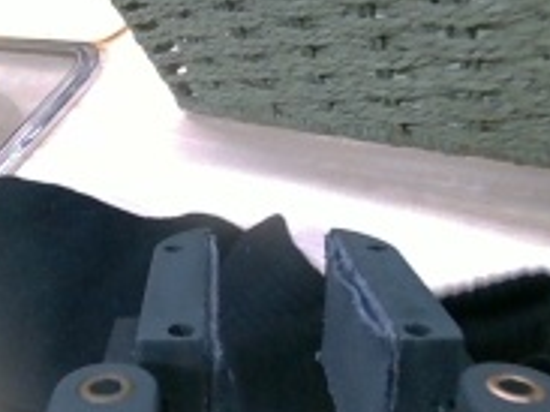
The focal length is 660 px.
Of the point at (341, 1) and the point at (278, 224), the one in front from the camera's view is the point at (341, 1).
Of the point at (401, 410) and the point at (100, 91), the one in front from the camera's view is the point at (401, 410).
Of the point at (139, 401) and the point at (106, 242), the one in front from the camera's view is the point at (139, 401).
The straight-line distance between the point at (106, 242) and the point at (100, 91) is 0.139 m.
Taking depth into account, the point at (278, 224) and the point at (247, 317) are 0.043 m apart.
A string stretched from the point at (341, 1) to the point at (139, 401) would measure 0.154 m.
